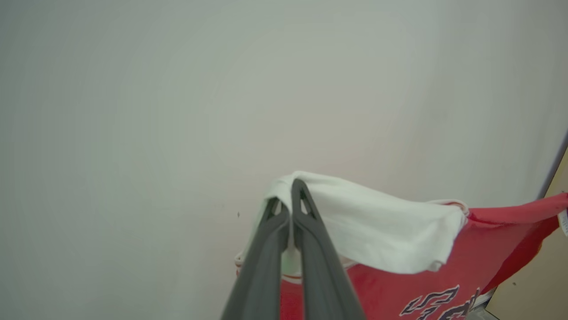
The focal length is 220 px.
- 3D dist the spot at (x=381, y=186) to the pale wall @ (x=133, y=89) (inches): 17.1
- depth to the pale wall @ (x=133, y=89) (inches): 9.8
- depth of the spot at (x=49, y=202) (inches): 9.8
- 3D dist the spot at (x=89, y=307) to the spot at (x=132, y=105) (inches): 11.8
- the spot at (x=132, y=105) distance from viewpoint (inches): 10.0
